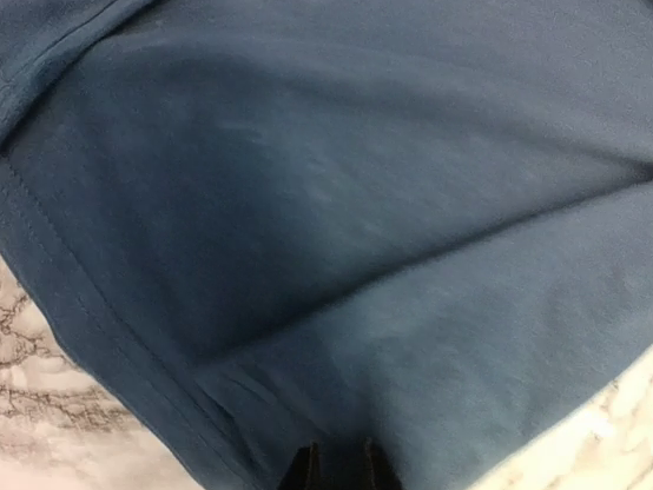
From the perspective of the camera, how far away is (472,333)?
0.11 meters

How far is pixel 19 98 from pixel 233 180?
68 millimetres

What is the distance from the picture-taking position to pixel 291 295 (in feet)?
0.35

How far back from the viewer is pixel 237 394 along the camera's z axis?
4.19 inches

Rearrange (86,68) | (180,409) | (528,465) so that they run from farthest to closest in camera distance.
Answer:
(528,465) > (180,409) > (86,68)

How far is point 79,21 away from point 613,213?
0.18m

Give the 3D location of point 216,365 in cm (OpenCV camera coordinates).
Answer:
(-3.1, 3.4, 10.6)

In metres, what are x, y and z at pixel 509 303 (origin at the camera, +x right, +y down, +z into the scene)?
(0.057, 0.018, 0.113)

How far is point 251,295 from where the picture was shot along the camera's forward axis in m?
0.10

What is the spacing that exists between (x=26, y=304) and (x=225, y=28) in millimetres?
99

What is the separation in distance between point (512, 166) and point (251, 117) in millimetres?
77

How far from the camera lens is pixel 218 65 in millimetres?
93

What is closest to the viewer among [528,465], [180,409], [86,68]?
[86,68]

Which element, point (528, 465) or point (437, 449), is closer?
point (437, 449)

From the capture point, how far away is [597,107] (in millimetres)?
110

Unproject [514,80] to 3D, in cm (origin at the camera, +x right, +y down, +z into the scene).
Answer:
(5.7, -5.1, 10.5)

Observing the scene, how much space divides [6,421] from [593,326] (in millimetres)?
211

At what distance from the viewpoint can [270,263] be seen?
0.343 ft

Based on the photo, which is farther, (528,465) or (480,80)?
(528,465)

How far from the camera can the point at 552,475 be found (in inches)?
5.48

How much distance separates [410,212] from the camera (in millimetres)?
108

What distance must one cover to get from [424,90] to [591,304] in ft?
0.29

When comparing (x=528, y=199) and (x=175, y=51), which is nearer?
(x=175, y=51)
